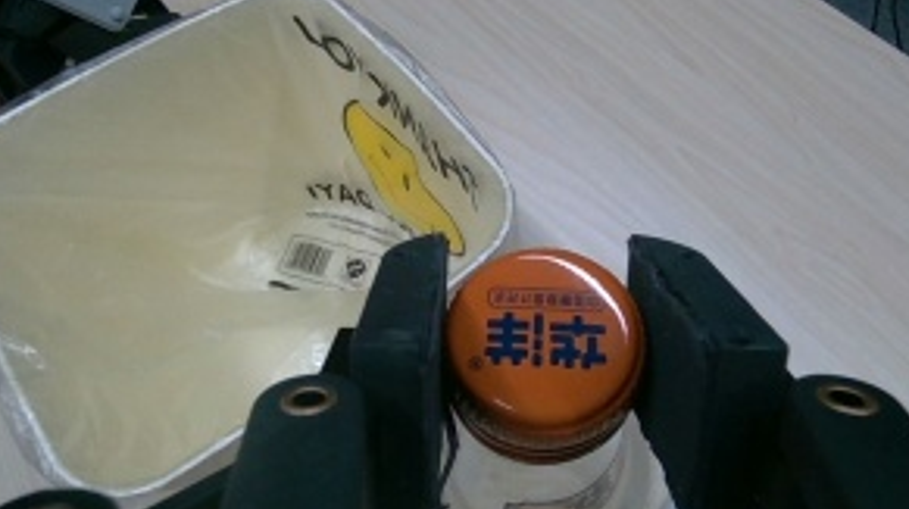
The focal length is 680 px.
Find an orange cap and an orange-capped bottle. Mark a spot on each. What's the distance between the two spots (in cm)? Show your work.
Orange cap: at (541, 329), depth ~ 8.8 cm
Orange-capped bottle: at (560, 413), depth ~ 8.2 cm
Difference across the image ~ 1.0 cm
Depth difference = 8.8 - 8.2 = 0.6 cm
Straight-line distance = sqrt(difference across the image**2 + depth difference**2) = sqrt(1.0**2 + 0.6**2) = 1.2 cm
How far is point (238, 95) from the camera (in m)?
0.299
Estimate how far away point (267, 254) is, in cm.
36.6
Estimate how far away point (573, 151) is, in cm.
40.6
